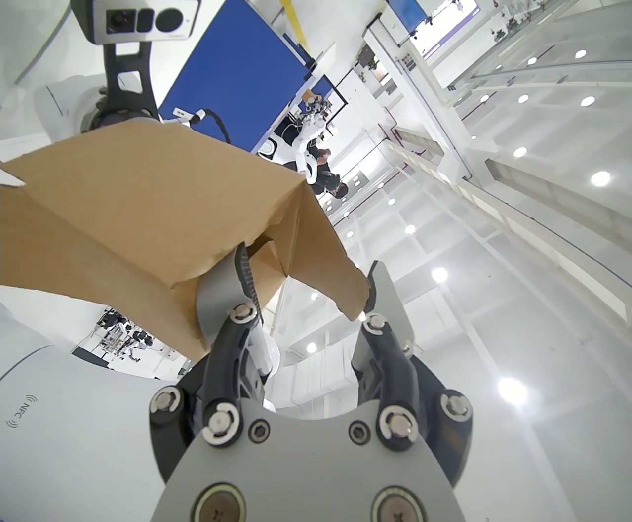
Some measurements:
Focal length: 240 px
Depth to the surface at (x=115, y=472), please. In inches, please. Looks like 9.6 inches.
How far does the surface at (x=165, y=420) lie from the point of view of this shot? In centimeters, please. 6.7 centimeters or so.
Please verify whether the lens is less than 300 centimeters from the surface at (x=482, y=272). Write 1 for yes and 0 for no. 0
